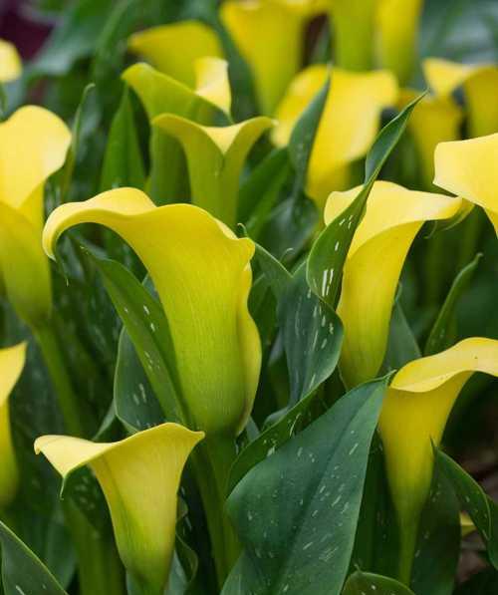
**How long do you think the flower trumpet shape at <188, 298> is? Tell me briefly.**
Around 10.6 centimeters, longest side.

